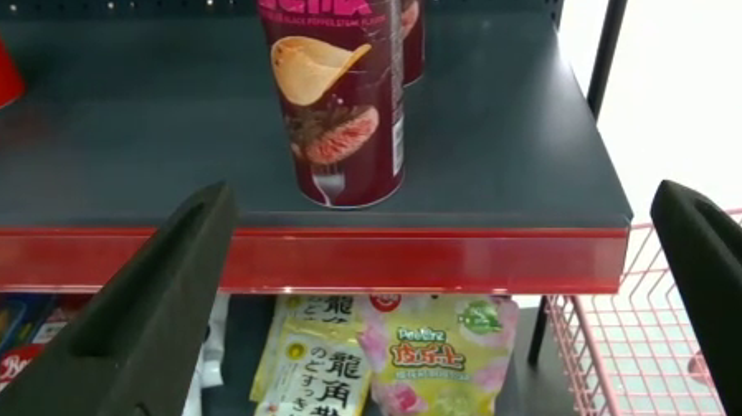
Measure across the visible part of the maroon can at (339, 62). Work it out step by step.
Actual span ≈ 6.2 cm
Opposite edges: (271, 65), (400, 60)
Span in the image = √((400 - 271)² + (65 - 60)²) = 129 px
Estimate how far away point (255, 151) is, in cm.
36.7
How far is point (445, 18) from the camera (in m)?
0.51
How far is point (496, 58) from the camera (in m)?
0.45
